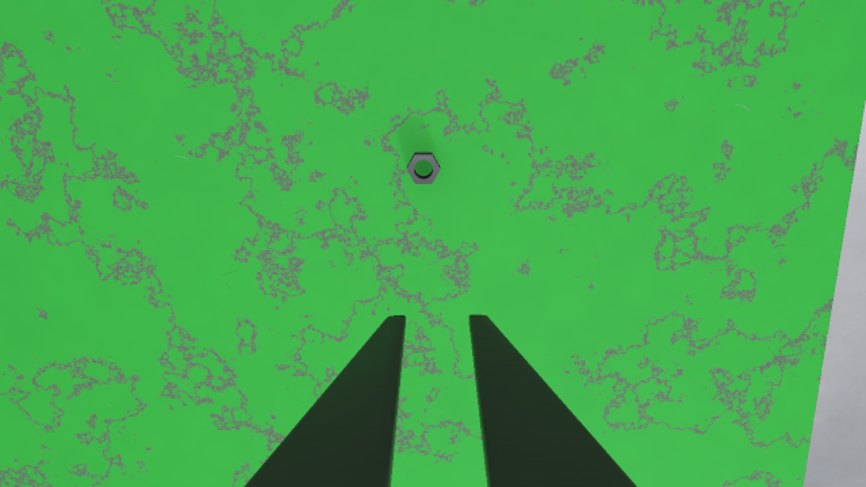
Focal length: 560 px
### Is the nut inside 0.4 meters of the manipulator's finger tips?
yes

### How much more must the gripper move forward for its fingers to be level with the surface at (656, 399) (meters)?
about 0.185 meters

### What does the arm have to do, in the gripper's frame, to bring its fingertips to the surface at (280, 430) (meters)?
left by 0.101 meters, then down by 0.184 meters, then forward by 0.179 meters

### Is the surface at (581, 98) on the gripper's right or left side?
right

